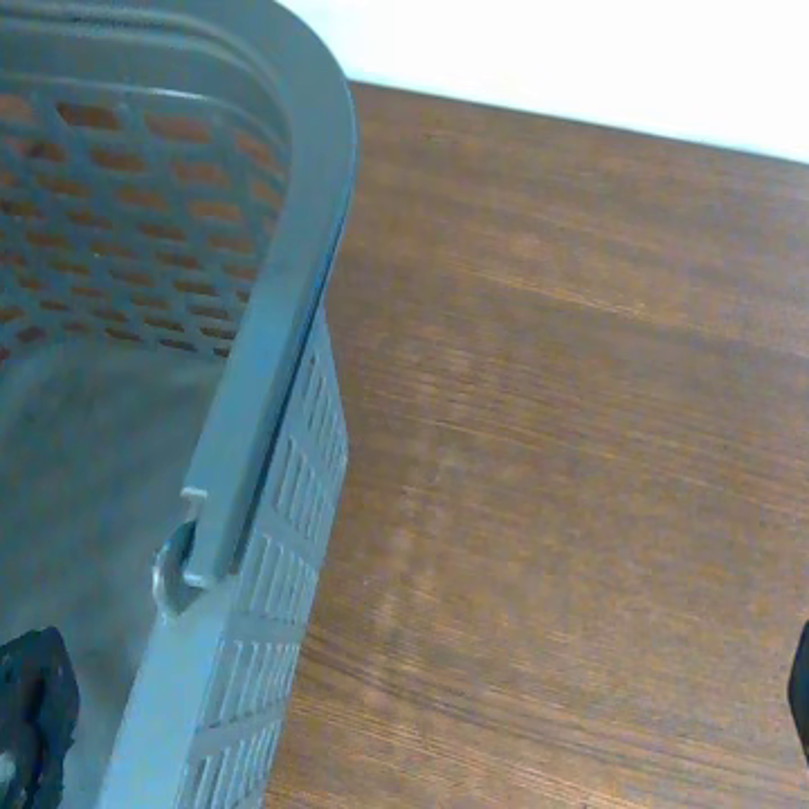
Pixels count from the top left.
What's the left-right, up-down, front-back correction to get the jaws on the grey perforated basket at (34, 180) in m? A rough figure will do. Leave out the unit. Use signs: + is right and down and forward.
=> (-0.18, -0.02, 0.26)
